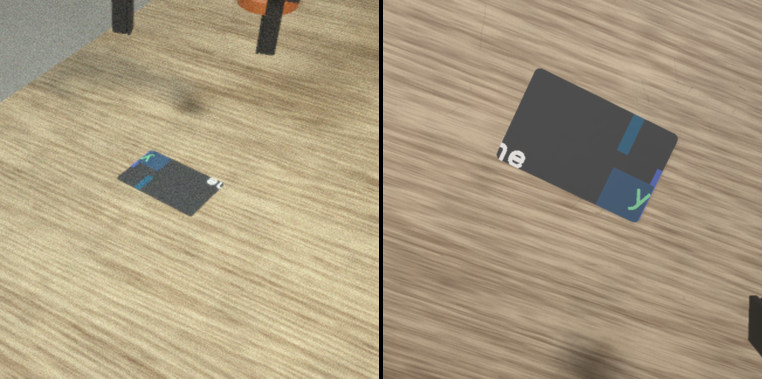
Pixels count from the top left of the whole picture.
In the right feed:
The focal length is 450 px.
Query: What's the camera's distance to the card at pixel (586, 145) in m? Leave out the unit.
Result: 0.243
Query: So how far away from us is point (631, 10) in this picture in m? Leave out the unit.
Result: 0.238
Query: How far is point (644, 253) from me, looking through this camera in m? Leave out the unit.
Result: 0.249
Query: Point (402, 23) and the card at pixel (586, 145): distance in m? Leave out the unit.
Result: 0.116
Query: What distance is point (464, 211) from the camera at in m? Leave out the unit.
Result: 0.247
